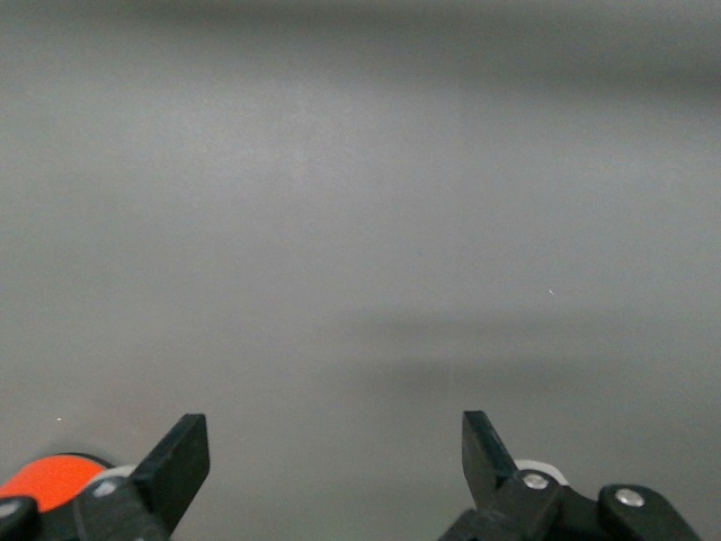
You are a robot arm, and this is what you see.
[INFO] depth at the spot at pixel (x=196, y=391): 62.4cm
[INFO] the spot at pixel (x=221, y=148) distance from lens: 57.0cm
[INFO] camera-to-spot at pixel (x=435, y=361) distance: 62.1cm
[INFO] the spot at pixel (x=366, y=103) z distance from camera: 56.4cm
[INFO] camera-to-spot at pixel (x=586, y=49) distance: 55.7cm
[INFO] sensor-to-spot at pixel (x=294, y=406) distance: 62.9cm
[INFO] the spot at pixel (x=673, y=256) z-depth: 60.3cm
